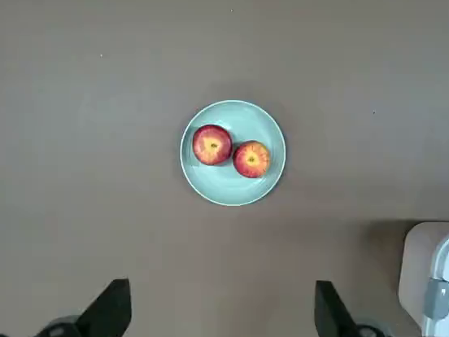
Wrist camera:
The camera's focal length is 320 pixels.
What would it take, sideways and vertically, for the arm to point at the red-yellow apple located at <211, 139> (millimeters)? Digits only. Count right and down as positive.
(-49, -75)
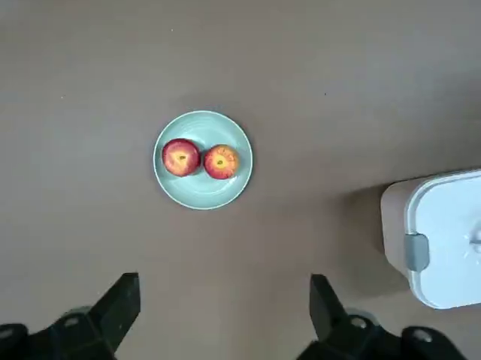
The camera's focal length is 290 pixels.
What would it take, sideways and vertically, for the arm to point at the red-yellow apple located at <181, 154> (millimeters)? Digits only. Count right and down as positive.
(-109, -57)
